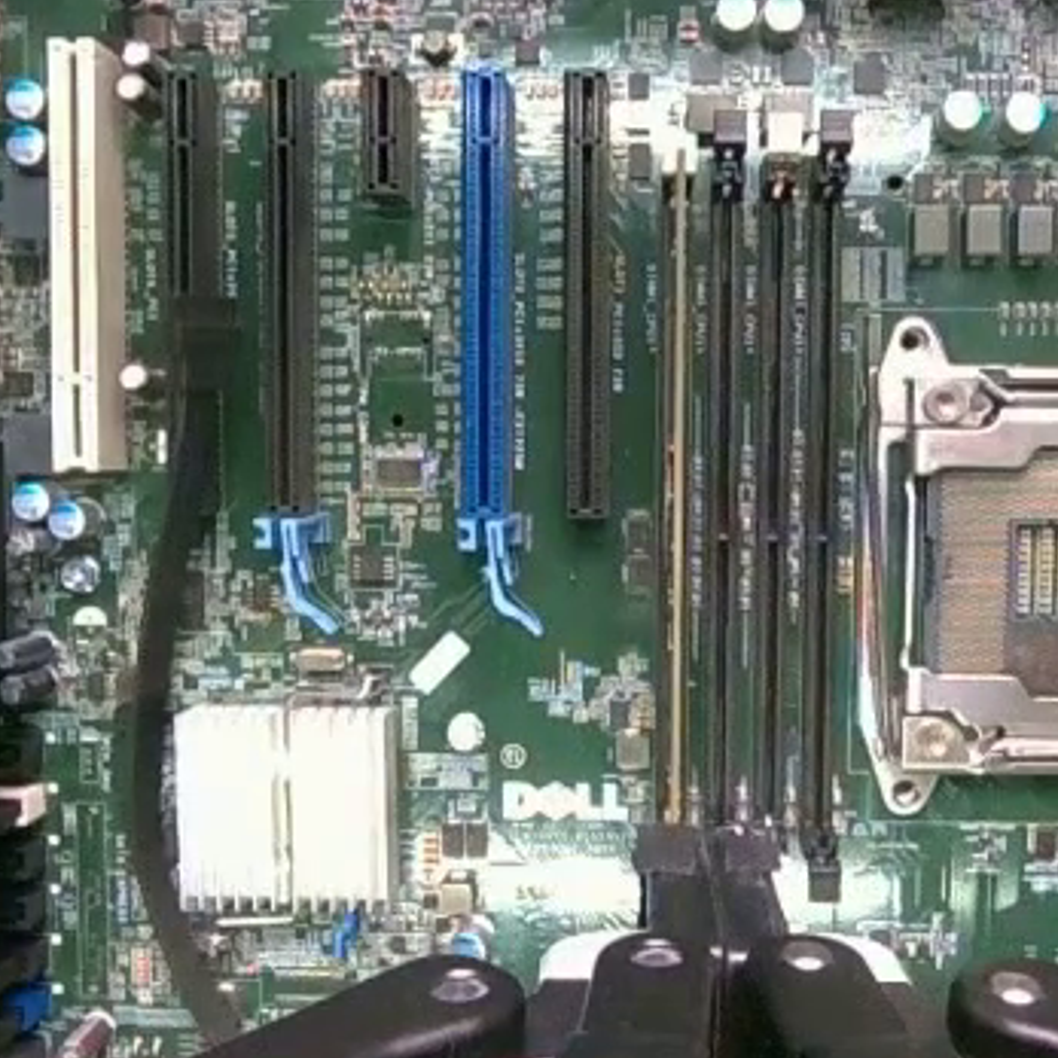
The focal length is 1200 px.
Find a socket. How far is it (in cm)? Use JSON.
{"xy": [1041, 565], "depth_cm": 25.0}
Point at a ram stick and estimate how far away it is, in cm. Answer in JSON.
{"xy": [678, 498], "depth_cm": 25.1}
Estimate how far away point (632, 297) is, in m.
0.251
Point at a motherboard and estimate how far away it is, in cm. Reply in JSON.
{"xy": [394, 373], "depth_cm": 25.3}
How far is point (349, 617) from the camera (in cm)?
25.5
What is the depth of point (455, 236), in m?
0.251
